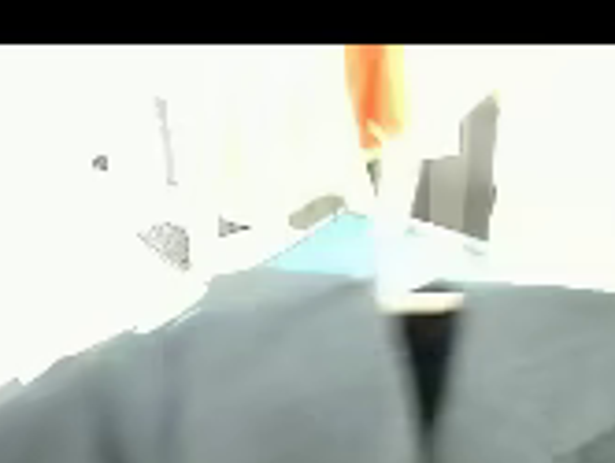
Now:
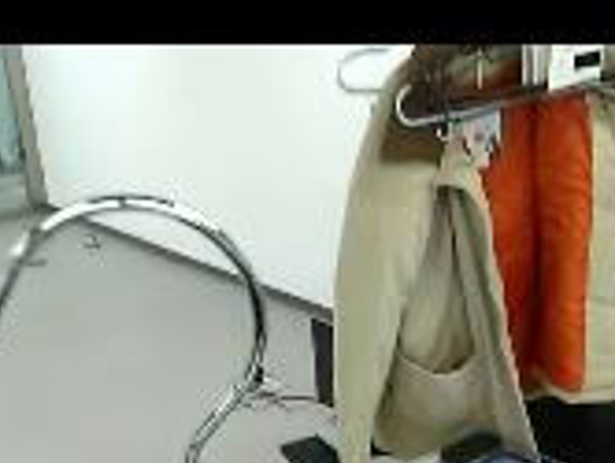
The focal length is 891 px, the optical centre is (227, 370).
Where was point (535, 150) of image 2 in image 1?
out of view
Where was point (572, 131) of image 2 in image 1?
out of view
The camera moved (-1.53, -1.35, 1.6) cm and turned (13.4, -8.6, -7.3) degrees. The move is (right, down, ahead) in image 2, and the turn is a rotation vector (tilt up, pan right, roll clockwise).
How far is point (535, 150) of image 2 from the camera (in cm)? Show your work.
Match in image 1: out of view, so can't triangulate
Estimated depth ~ 120.4 cm
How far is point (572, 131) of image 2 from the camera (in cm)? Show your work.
Match in image 1: out of view, so can't triangulate
Estimated depth ~ 115.4 cm
